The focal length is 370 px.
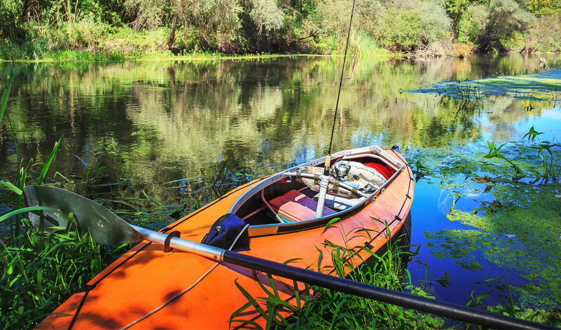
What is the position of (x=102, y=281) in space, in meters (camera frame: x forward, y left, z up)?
(2.33, 1.11, -0.72)

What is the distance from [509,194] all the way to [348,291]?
12.8ft

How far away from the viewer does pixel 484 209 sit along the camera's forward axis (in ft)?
14.5

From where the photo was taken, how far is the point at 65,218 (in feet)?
8.59

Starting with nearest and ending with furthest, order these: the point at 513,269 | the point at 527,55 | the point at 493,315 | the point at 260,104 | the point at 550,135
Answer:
the point at 493,315 → the point at 513,269 → the point at 550,135 → the point at 260,104 → the point at 527,55

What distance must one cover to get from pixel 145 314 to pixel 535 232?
3850 mm

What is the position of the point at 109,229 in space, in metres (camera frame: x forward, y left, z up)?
(2.55, 1.17, -0.44)

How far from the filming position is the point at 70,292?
2545 mm

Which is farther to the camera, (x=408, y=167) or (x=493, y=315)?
(x=408, y=167)

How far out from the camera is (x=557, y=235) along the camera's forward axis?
381 centimetres

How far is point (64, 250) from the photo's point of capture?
2.71 m

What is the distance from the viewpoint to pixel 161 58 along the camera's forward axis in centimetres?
2230

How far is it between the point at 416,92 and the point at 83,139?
10.5 m

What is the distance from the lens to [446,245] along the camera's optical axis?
3727mm

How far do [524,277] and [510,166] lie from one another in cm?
320

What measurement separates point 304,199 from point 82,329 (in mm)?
2509

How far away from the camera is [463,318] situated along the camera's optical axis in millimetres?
1682

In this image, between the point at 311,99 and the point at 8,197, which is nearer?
the point at 8,197

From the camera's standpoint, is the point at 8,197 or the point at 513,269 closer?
the point at 8,197

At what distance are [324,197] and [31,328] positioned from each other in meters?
2.21

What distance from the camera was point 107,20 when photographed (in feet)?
83.1

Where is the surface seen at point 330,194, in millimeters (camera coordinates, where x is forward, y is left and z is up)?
(4254, -567, -332)

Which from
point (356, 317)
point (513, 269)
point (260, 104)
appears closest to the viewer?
point (356, 317)
